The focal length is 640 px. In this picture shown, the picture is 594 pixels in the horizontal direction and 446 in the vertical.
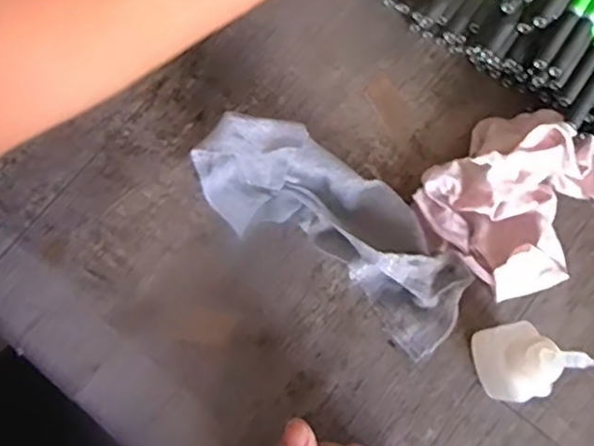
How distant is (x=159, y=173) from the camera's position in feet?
1.23

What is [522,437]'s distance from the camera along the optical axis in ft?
1.09

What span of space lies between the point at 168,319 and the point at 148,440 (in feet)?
0.20

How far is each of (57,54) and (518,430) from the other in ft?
0.93

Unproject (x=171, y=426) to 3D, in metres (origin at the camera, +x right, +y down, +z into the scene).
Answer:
(-0.063, 0.104, 0.344)

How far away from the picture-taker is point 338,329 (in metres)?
0.35

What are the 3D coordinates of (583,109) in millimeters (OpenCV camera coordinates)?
(159, -63, 343)

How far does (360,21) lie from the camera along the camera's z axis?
394mm

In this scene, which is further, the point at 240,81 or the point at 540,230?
the point at 240,81

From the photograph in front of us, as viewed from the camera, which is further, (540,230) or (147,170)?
(147,170)

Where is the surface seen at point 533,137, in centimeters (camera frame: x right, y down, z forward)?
(12.6, -4.5, 33.0)

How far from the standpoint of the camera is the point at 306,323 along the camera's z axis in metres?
0.35

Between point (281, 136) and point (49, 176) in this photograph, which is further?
point (49, 176)

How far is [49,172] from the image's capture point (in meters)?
0.38

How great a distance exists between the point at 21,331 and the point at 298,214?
159mm

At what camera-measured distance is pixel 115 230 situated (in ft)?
1.21

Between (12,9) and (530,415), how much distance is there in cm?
30.5

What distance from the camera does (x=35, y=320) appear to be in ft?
1.19

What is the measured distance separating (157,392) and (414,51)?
24.3 cm

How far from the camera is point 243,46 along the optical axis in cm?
39.0

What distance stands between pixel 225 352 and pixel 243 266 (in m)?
0.05
